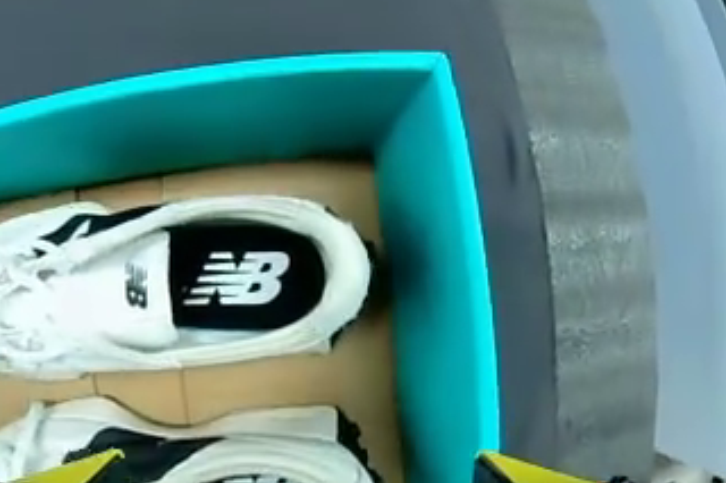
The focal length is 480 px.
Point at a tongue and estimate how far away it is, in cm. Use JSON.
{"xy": [112, 295], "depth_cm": 21.6}
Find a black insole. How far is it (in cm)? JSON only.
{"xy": [243, 277], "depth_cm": 26.5}
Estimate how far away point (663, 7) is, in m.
0.499
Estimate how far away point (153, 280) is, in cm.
21.4
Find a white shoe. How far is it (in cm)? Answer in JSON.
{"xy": [66, 291], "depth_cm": 21.8}
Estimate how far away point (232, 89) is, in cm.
19.3
